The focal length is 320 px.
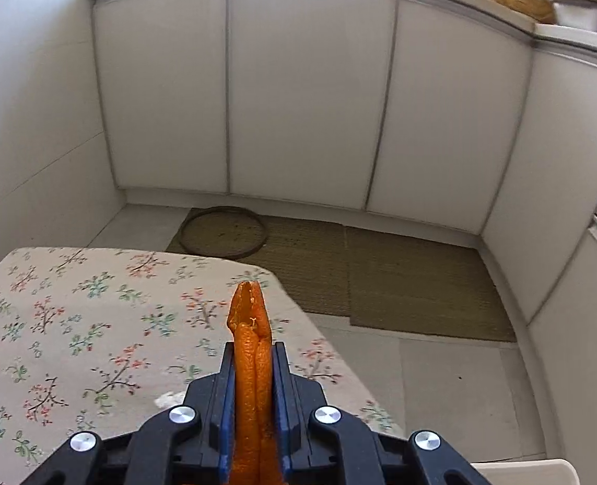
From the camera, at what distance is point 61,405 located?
0.715 feet

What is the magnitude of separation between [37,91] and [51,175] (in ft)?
0.748

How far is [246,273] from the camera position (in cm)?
40.1

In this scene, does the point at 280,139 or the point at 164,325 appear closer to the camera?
the point at 164,325

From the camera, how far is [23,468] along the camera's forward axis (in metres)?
0.153

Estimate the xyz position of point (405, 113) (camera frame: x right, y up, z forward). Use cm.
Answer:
(28.0, 33.3, 75.1)

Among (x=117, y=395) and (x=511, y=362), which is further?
(x=511, y=362)

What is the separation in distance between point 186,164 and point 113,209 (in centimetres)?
31.7

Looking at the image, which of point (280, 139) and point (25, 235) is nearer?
point (25, 235)

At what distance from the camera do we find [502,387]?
0.578 metres

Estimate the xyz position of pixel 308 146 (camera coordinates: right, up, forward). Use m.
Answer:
(0.032, 0.254, 0.832)

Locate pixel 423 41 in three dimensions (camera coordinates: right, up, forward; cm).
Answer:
(32.1, 49.4, 63.3)

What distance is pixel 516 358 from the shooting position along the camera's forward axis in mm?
643

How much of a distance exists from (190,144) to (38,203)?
44.5cm

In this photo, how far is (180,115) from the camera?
793 mm

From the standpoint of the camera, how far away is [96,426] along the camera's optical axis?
0.703 feet

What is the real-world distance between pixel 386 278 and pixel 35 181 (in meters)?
0.921

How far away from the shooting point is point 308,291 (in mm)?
763

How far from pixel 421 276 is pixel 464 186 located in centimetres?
29.3

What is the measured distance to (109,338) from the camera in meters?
0.287

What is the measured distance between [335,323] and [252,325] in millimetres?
612

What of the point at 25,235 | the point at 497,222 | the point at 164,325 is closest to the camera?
the point at 164,325

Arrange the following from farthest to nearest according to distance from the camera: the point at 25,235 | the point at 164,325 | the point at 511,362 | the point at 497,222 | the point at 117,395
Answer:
the point at 497,222
the point at 511,362
the point at 25,235
the point at 164,325
the point at 117,395
